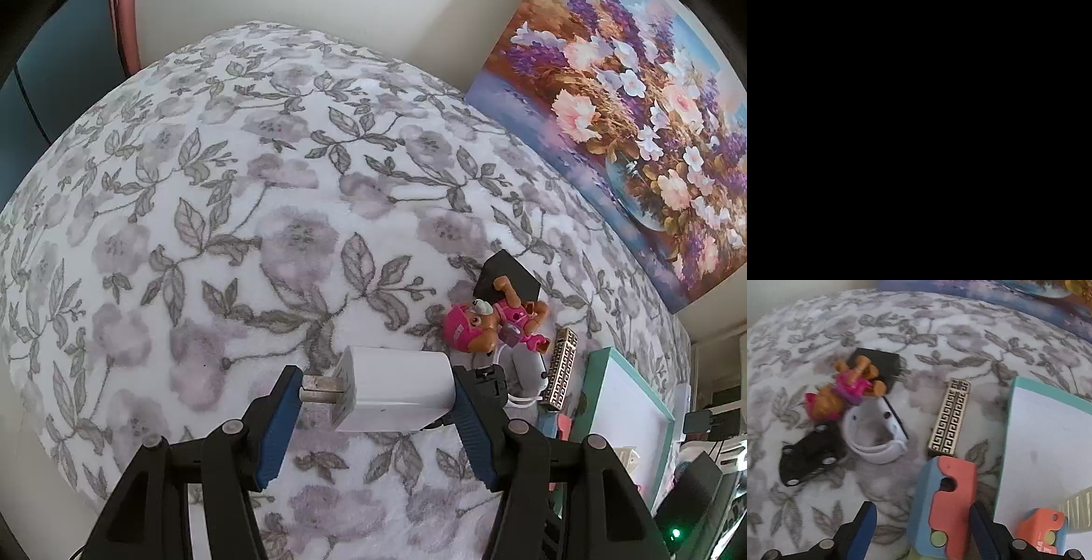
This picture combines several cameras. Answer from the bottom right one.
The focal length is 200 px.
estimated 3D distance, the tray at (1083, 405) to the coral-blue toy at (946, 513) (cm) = 17.5
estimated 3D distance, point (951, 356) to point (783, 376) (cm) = 23.6
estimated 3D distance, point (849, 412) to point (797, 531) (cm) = 11.5
